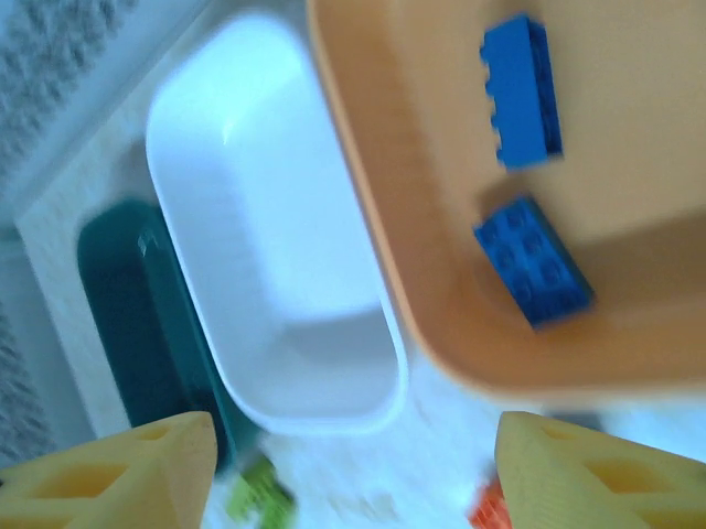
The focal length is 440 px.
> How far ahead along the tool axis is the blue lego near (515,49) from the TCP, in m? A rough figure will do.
0.15 metres
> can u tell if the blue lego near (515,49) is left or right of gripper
right
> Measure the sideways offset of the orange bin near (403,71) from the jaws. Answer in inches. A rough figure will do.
1 inch right
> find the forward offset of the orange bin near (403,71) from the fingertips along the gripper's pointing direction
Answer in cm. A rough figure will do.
20 centimetres
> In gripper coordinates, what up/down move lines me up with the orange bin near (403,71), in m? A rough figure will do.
0.07 metres up
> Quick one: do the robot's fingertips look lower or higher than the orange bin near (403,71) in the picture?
lower
